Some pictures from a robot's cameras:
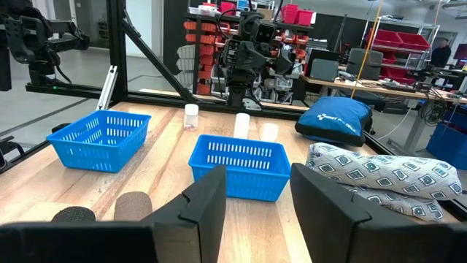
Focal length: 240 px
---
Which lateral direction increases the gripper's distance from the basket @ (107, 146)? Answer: Right.
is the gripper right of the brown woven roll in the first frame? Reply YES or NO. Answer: YES.
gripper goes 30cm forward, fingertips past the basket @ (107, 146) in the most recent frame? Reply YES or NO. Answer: YES.
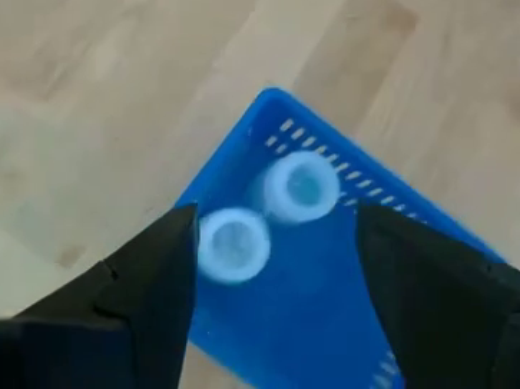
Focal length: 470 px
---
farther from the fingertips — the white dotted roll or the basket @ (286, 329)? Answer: The basket.
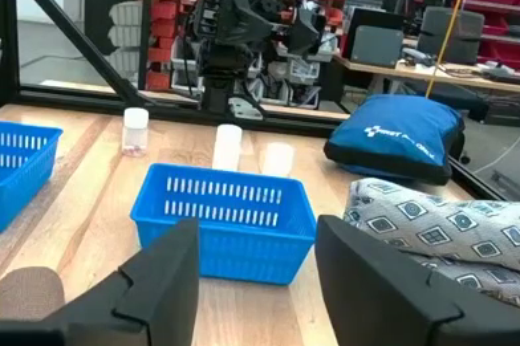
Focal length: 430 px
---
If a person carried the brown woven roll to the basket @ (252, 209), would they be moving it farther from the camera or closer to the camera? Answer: Farther.
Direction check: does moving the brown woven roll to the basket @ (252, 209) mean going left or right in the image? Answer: Right.
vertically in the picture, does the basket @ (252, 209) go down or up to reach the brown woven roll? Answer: Down.
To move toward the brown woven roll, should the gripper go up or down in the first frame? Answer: Down.
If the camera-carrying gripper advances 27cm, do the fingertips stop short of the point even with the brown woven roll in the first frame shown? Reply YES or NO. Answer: NO.
